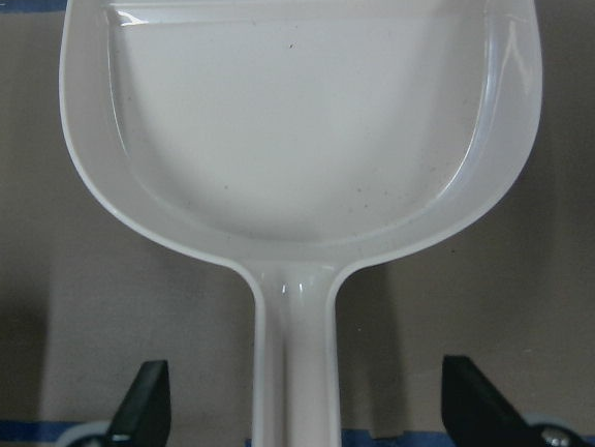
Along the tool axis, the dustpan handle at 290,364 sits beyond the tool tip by 33 millimeters.
